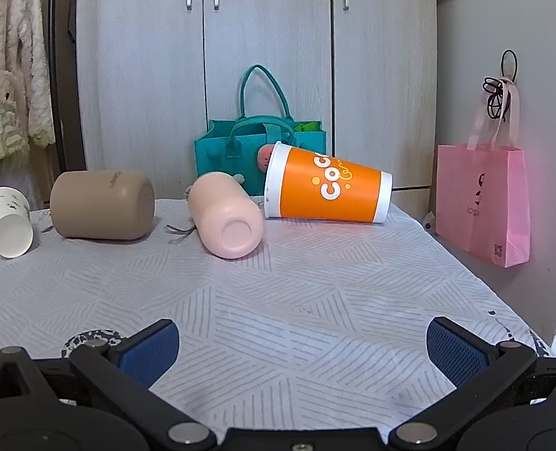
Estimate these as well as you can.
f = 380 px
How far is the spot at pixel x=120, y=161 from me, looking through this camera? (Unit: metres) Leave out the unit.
0.976
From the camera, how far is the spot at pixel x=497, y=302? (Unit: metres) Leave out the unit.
0.260
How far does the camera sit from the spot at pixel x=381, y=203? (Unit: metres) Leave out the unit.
0.401
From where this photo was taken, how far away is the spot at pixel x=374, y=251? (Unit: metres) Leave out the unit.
0.357
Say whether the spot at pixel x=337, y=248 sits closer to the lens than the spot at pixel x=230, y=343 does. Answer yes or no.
no
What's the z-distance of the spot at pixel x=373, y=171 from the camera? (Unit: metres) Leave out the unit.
0.411
